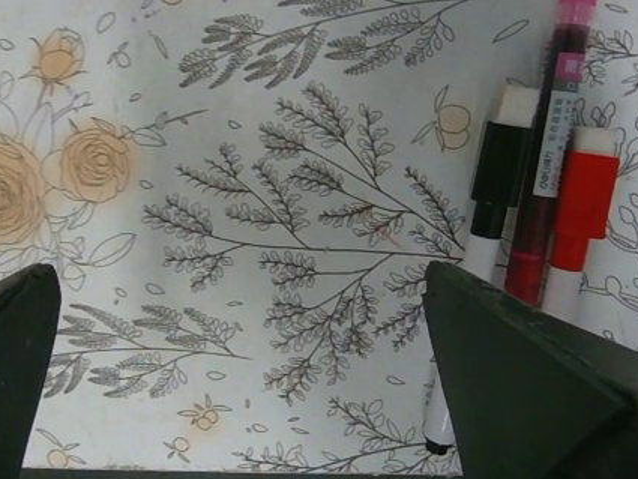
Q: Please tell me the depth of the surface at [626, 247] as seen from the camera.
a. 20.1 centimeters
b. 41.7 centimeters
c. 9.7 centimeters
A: a
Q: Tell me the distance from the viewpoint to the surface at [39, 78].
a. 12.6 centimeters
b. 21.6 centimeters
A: b
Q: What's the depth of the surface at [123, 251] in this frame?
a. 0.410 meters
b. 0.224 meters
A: b
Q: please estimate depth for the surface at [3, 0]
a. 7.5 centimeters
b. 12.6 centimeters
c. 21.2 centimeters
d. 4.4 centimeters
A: c
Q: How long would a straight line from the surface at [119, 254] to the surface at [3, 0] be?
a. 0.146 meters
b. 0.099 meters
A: b
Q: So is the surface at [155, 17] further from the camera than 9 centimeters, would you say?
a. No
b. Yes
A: b
